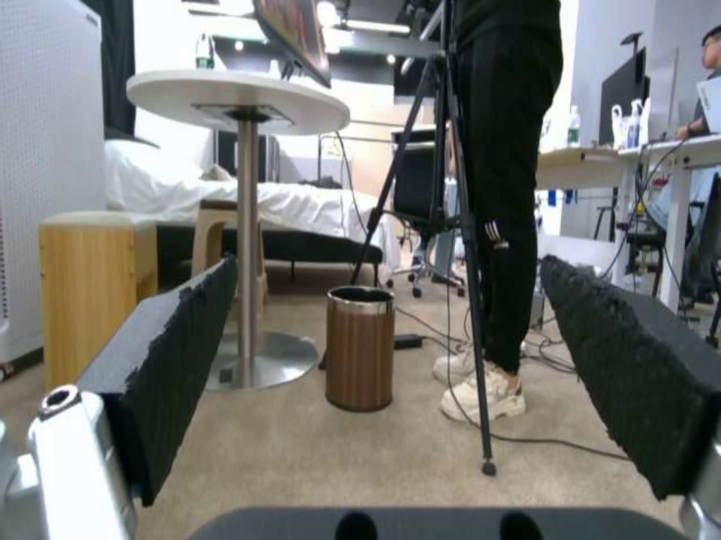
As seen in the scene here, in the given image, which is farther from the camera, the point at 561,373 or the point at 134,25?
the point at 134,25

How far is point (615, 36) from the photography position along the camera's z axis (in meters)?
4.25

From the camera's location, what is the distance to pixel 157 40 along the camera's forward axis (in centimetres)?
339.0

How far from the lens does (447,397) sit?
1116 millimetres

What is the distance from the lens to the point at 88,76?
1.46 meters

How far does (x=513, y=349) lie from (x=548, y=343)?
33.24 inches

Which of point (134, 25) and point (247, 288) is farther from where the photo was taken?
point (134, 25)

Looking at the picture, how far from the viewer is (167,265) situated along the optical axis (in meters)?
2.36

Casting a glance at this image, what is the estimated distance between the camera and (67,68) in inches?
53.10

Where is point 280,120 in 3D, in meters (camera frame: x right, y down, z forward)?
(-0.301, -0.417, 1.349)

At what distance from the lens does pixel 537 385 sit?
1.36 meters

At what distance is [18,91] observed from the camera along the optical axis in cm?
116.0

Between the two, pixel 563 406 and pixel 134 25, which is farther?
pixel 134 25

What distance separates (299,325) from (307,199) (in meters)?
0.75

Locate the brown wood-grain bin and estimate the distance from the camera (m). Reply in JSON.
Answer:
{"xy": [360, 346], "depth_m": 1.067}

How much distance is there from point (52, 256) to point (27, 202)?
1.158 ft

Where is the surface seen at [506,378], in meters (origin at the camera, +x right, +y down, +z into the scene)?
(0.447, 0.252, 1.125)

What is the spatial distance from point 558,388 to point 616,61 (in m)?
4.31
